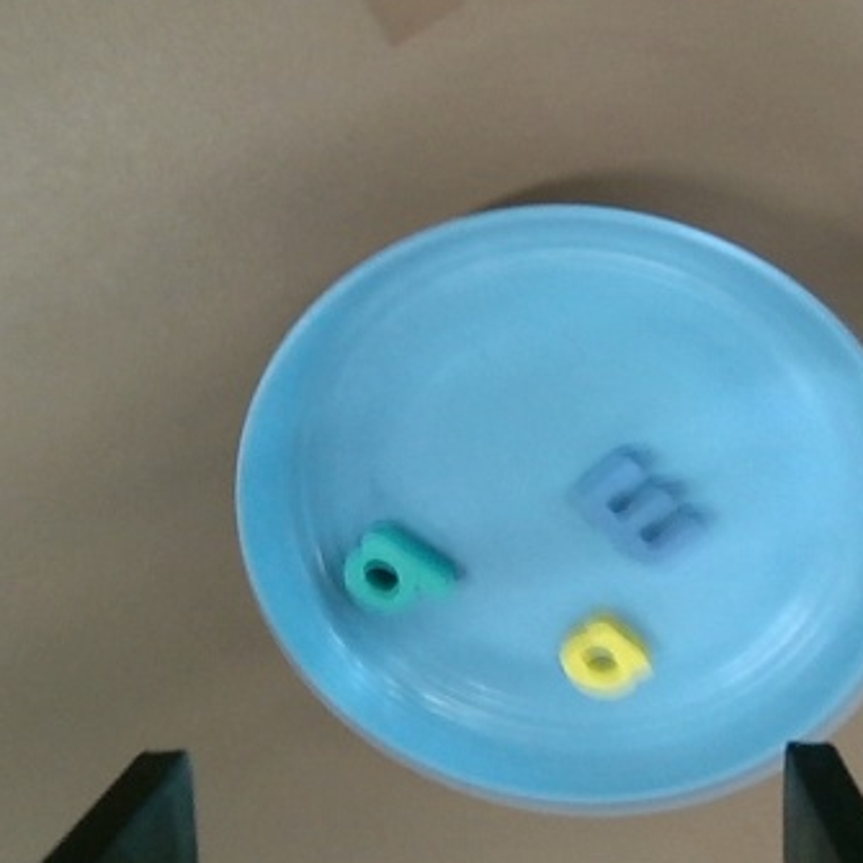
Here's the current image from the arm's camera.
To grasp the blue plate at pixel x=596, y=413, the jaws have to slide right.
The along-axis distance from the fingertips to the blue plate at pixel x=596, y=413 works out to 13 cm.
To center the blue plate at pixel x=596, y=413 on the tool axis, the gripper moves 2 cm right and 4 cm up.
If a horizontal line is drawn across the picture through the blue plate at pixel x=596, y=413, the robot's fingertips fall below it.
